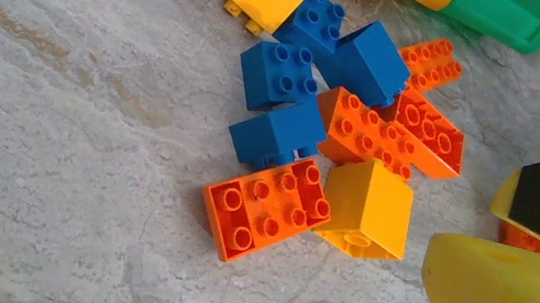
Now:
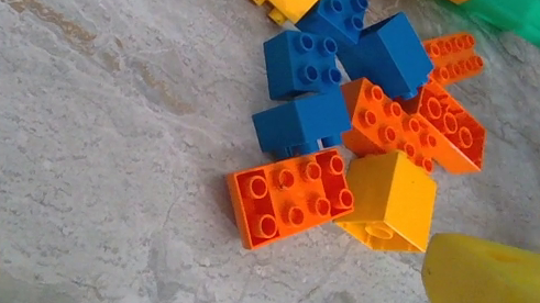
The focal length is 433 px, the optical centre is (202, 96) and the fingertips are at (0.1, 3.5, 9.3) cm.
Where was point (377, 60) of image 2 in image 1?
[354, 69]
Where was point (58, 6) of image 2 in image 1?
[31, 22]
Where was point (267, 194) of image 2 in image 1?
[242, 206]
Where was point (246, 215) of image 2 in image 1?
[221, 228]
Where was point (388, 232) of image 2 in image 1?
[365, 240]
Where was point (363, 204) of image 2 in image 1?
[339, 213]
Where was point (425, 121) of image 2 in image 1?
[402, 128]
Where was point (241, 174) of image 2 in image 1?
[215, 187]
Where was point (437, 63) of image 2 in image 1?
[414, 69]
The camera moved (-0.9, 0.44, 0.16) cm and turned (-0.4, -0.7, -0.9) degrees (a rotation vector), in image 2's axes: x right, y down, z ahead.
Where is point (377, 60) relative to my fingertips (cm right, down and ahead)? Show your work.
In image 1: (354, 69)
Lens distortion: small
Without the rotation = (354, 69) rotated by (0.4, 0.7, 0.9) degrees = (360, 68)
Disparity in x = 360 − 377 = -17 px
Pixels from centre = 360 − 202 = 158 px
Depth = (focal length × move right − pixels from centre × move ahead) ÷ disparity = (433 × (-0.9) − 158 × 0.16) ÷ (-17) = (-389.7 − 25.28) ÷ (-17) = -414.98 ÷ (-17) = 24.4 cm
Right of the camera = (x − centre x) × depth ÷ focal length = (377 − 202) × 24.4 ÷ 433 = 9.9 cm
Down from the camera = (y − centre y) × depth ÷ focal length = (60 − 96) × 24.4 ÷ 433 = -2.0 cm
Offset = (right, down, depth) − fingertips = (9.9, -2.0, 24.4) − (0.1, 3.5, 9.3) = (9.8, -5.5, 15.1) cm
Is that point where the fingertips would close? no
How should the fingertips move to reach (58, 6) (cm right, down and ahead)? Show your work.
In image 1: (31, 22)
Lens distortion: small
Without the rotation = (31, 22) rotated by (0.4, 0.7, 0.9) degrees = (38, 17)
Disparity in x = 38 − 58 = -20 px
Pixels from centre = 38 − 202 = -164 px
Depth = (focal length × move right − pixels from centre × move ahead) ÷ disparity = (433 × (-0.9) − (-164) × 0.16) ÷ (-20) = (-389.7 − (-26.24)) ÷ (-20) = -363.46 ÷ (-20) = 18.2 cm
Right of the camera = (x − centre x) × depth ÷ focal length = (58 − 202) × 18.2 ÷ 433 = -6.1 cm
Down from the camera = (y − centre y) × depth ÷ focal length = (6 − 96) × 18.2 ÷ 433 = -3.8 cm
Offset = (right, down, depth) − fingertips = (-6.1, -3.8, 18.2) − (0.1, 3.5, 9.3) = (-6.2, -7.3, 8.9) cm
Is that point where the fingertips would close? no
